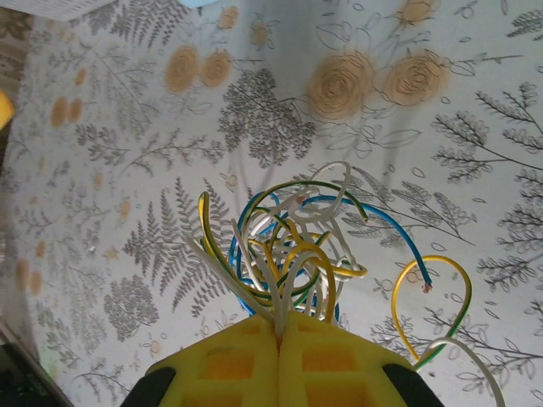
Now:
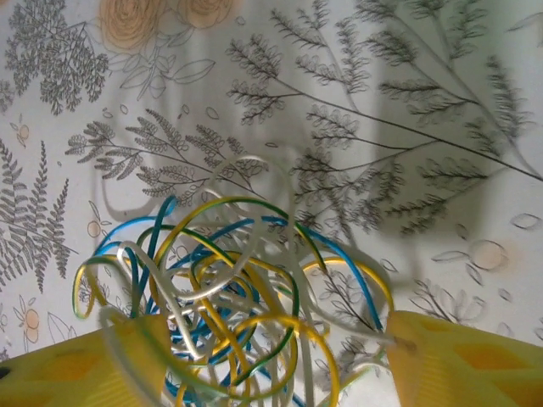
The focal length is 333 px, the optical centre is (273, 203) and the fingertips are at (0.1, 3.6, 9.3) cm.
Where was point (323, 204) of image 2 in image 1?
[535, 252]
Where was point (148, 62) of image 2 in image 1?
[354, 130]
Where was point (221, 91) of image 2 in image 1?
[427, 155]
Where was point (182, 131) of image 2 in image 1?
[388, 186]
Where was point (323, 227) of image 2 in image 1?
[535, 271]
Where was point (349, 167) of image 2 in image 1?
out of view
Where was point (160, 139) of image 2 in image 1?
[366, 191]
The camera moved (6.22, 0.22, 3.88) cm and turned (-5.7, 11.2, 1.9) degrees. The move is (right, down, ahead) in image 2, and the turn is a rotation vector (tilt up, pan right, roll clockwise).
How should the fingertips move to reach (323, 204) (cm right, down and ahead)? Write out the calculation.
Match in image 1: (535, 252)
Lens distortion: small
With the camera's turn undone = (535, 252) rotated by (5.7, -11.2, -1.9) degrees = (442, 208)
Disparity in x = 442 − 323 = 119 px
Pixels from centre = 442 − 273 = 169 px
Depth = (focal length × move right − pixels from centre × move ahead) / disparity = (333 × 6.22 − 169 × 3.88) / 119 = (2071.26 − 655.72) / 119 = 1415.54 / 119 = 11.9 cm
Right of the camera = (x − centre x) × depth / focal length = (323 − 273) × 11.9 / 333 = 1.8 cm
Down from the camera = (y − centre y) × depth / focal length = (204 − 203) × 11.9 / 333 = 0.0 cm
From the fingertips = (right, down, depth) − fingertips = (1.8, 0.0, 11.9) − (0.1, 3.6, 9.3) = (1.7, -3.6, 2.6) cm
Is that point where the fingertips would close? no
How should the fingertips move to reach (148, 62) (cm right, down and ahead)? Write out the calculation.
Match in image 1: (354, 130)
Lens distortion: small
With the camera's turn undone = (354, 130) rotated by (5.7, -11.2, -1.9) degrees = (286, 95)
Disparity in x = 286 − 148 = 138 px
Pixels from centre = 286 − 273 = 13 px
Depth = (focal length × move right − pixels from centre × move ahead) / disparity = (333 × 6.22 − 13 × 3.88) / 138 = (2071.26 − 50.44) / 138 = 2020.82 / 138 = 14.6 cm
Right of the camera ≈ -5.6 cm
Down from the camera ≈ -6.3 cm
From the fingertips = (right, down, depth) − fingertips = (-5.6, -6.3, 14.6) − (0.1, 3.6, 9.3) = (-5.7, -9.9, 5.3) cm
Is that point where the fingertips would close? no
